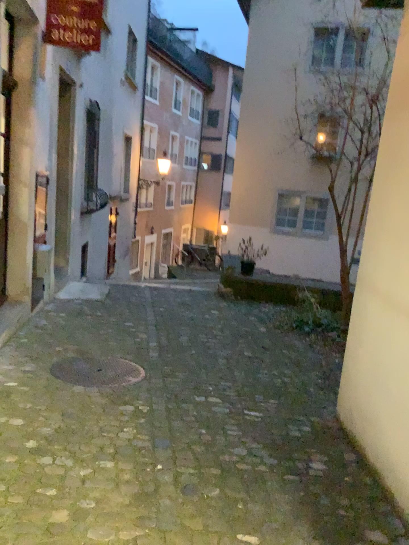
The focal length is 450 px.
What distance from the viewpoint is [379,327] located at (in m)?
2.46

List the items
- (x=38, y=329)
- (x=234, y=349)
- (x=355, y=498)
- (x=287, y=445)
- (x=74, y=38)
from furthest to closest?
(x=234, y=349), (x=38, y=329), (x=74, y=38), (x=287, y=445), (x=355, y=498)

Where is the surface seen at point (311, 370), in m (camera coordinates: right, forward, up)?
(0.98, 4.10, -0.95)

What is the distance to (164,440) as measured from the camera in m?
2.56

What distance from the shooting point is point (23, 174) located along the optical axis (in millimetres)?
4371

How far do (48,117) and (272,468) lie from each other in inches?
163

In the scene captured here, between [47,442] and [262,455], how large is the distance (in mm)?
1164

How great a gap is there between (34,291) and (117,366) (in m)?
1.74

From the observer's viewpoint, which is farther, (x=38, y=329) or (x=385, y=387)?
(x=38, y=329)

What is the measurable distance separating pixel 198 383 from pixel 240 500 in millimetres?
1461

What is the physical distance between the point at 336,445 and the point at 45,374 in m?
2.03

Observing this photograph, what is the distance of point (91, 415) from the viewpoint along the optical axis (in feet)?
8.95

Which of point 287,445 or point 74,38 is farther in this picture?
point 74,38

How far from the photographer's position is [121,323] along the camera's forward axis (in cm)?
471

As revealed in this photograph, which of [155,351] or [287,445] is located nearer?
[287,445]

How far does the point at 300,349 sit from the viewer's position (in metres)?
4.89

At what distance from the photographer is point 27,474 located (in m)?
2.07

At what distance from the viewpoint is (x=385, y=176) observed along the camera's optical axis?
2365 millimetres

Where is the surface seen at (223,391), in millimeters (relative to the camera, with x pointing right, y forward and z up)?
(150, 3379, -940)

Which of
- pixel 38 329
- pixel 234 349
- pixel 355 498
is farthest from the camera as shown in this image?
pixel 234 349

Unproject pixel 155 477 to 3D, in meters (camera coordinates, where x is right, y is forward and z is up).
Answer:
(-0.23, 2.18, -1.02)

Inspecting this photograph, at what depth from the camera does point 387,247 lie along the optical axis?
2.37 meters

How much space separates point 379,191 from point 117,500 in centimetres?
205
